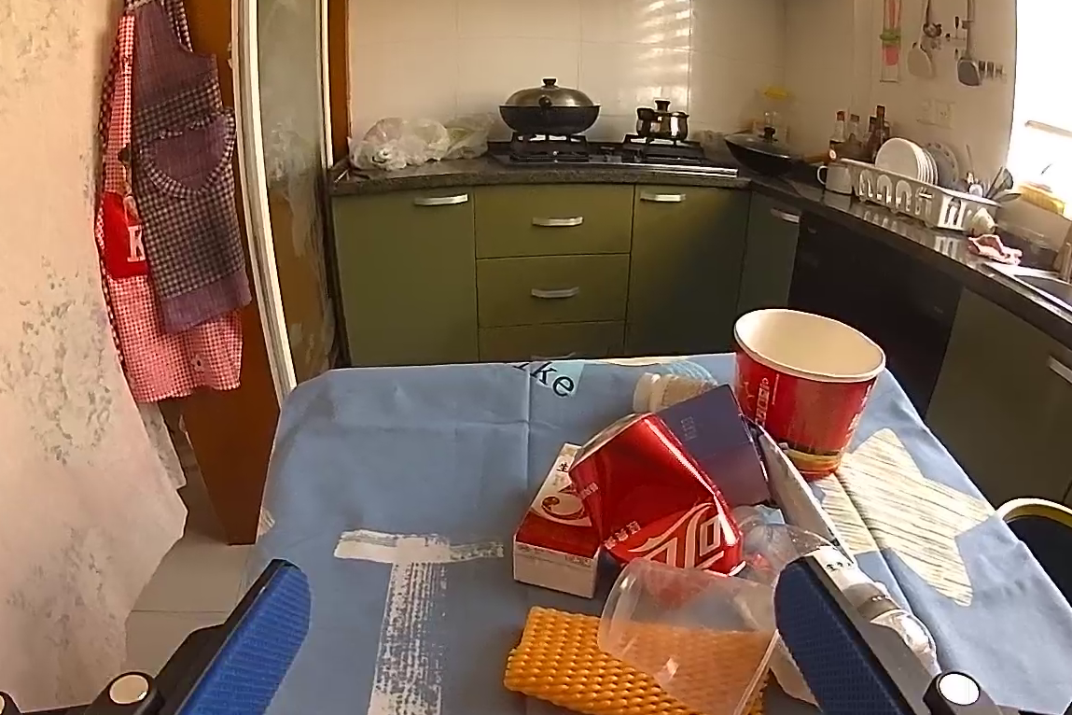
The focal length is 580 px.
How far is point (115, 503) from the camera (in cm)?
82.5
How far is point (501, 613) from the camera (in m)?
0.335
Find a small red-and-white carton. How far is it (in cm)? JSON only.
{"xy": [558, 546], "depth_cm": 33.8}
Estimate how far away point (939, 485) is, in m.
0.430
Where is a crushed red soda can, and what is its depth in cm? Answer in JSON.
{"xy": [651, 504], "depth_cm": 32.6}
